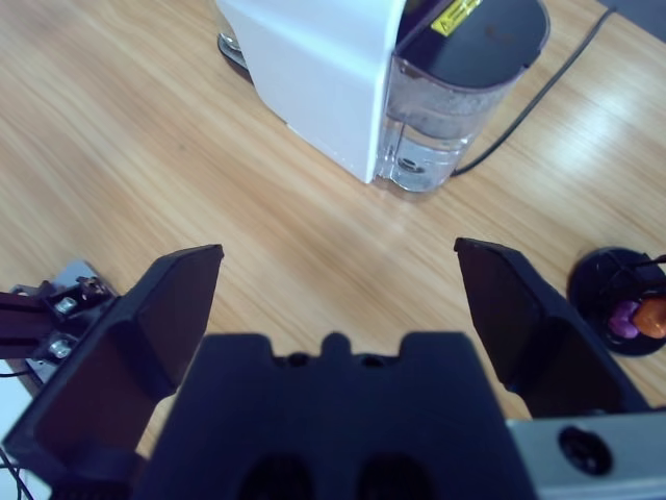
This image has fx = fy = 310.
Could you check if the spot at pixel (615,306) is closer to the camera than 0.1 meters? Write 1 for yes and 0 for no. 0
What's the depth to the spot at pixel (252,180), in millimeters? 358 millimeters
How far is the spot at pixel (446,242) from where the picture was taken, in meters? 0.334 meters
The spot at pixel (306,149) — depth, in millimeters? 366 millimeters
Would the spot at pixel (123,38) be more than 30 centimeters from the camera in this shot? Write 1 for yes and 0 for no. 1
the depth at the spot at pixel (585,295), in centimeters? 30.9 centimeters
